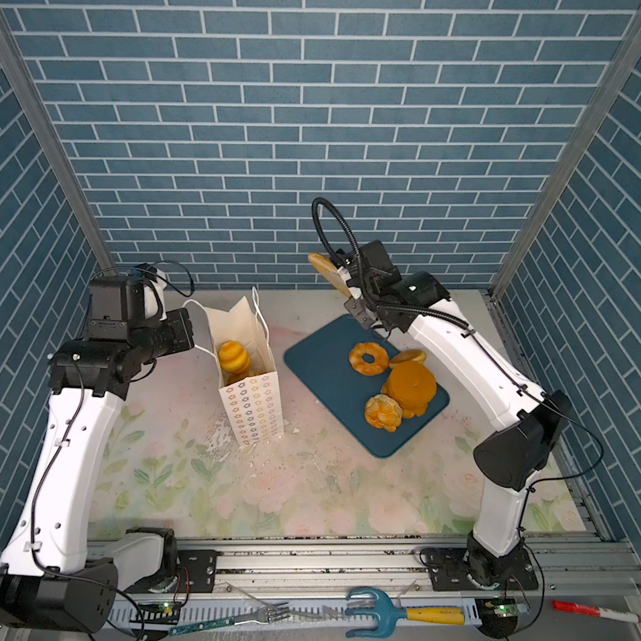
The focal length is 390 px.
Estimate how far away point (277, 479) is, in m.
0.873
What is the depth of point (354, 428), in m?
0.940
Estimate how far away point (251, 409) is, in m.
0.793
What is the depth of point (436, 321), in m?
0.532
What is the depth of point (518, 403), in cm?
48.3
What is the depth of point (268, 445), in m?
0.922
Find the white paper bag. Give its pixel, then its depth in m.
(249, 378), 0.724 m
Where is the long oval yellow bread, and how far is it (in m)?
(234, 361), 0.897 m
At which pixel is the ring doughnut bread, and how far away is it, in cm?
(382, 359), 104.7 cm
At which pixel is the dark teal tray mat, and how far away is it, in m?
(322, 358), 1.069 m
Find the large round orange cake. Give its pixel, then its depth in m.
(413, 384), 0.923 m
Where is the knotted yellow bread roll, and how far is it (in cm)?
(383, 411), 89.3 cm
